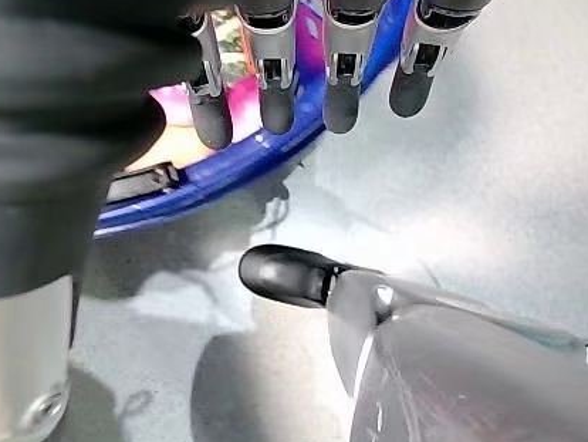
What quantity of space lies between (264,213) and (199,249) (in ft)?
0.326

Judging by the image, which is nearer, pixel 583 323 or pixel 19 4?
pixel 19 4

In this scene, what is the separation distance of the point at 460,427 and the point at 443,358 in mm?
44

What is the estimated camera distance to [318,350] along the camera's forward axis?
0.597 metres

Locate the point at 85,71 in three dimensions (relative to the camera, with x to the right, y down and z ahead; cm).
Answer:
(-1.9, -1.4, 4.2)

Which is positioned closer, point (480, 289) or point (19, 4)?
point (19, 4)

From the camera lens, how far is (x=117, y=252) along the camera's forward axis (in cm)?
59.0

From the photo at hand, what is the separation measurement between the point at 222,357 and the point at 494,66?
0.551m

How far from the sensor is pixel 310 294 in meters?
0.570

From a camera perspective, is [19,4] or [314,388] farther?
[314,388]

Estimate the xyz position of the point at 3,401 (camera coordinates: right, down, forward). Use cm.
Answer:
(-4.1, 2.5, 6.3)

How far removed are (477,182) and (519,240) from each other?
3.86 inches

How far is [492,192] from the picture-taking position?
0.617m

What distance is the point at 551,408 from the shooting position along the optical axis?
124 mm

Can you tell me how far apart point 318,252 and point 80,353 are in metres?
0.336

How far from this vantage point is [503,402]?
4.73 inches

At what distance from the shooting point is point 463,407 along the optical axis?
0.401 ft

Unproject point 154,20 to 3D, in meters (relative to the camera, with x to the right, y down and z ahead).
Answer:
(-0.015, -0.021, 0.048)

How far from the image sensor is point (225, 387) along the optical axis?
0.586 meters

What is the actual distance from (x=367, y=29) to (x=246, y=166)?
0.107 meters

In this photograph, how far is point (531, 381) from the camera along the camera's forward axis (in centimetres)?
14.7
